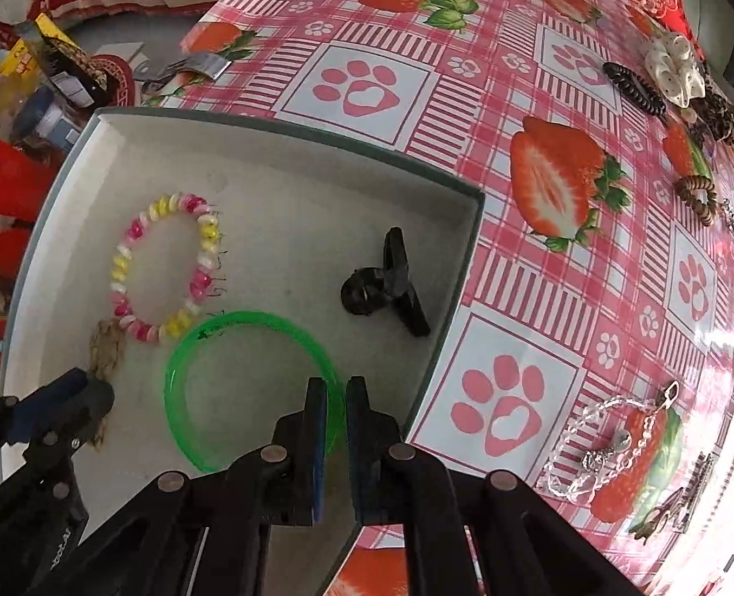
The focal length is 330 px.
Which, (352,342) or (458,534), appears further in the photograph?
(352,342)

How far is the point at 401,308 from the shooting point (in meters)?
0.13

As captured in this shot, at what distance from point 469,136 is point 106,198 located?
20.5cm

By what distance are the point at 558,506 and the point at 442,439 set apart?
0.08m

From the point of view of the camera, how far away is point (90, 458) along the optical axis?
0.398 ft

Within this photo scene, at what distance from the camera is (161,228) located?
0.14 m

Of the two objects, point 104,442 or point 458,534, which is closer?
point 458,534

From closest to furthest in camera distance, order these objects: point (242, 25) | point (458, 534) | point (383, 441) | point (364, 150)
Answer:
1. point (458, 534)
2. point (383, 441)
3. point (364, 150)
4. point (242, 25)

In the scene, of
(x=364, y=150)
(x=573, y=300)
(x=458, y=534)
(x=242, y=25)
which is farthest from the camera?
(x=242, y=25)

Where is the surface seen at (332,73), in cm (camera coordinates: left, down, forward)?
(1.6, -12.8, 15.8)

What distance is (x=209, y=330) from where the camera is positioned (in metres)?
0.13

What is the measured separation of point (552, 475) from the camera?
13.0 centimetres

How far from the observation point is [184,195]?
139mm

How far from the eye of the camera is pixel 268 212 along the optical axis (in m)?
0.14

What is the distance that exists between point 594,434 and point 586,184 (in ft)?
0.43

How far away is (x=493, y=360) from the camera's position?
0.450 ft

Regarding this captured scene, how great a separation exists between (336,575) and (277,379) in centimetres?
8.4

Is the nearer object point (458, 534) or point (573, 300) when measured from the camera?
point (458, 534)

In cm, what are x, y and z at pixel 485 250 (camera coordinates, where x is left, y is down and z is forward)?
(-5.4, -2.2, 14.4)

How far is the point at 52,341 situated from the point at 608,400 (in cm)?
31.7

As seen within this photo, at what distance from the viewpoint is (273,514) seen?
5.8cm

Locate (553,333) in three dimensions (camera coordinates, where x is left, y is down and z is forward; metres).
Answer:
(-0.088, 0.016, 0.139)

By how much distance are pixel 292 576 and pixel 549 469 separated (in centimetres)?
13.5
